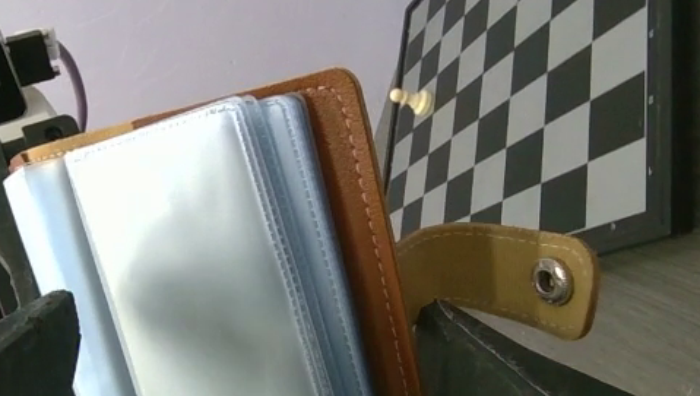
distance from camera to the spot at pixel 617,136:
327 mm
depth at the spot at pixel 44,103:
287 mm
closest between the spot at pixel 449,110 and the spot at pixel 237,47:
the spot at pixel 449,110
range to the spot at pixel 564,297:
131 mm
which farther the spot at pixel 3,69 vs the spot at pixel 613,186:
the spot at pixel 613,186
distance between the spot at pixel 3,69 and the spot at pixel 237,47:
476 mm
